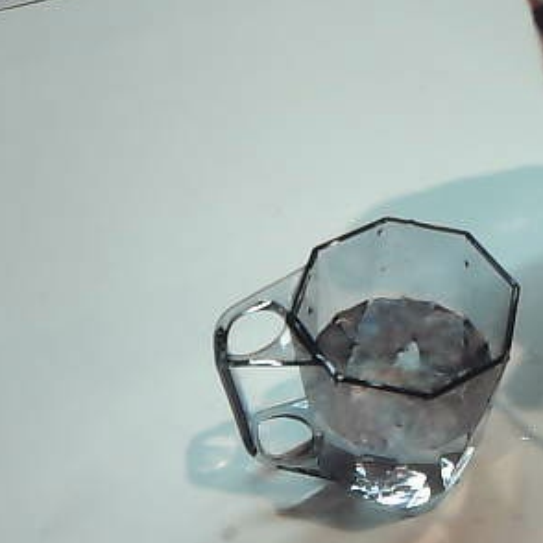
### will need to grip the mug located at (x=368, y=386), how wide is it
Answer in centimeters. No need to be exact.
Just about 10 centimeters.

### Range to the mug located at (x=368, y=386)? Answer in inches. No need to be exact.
Its depth is about 11 inches.

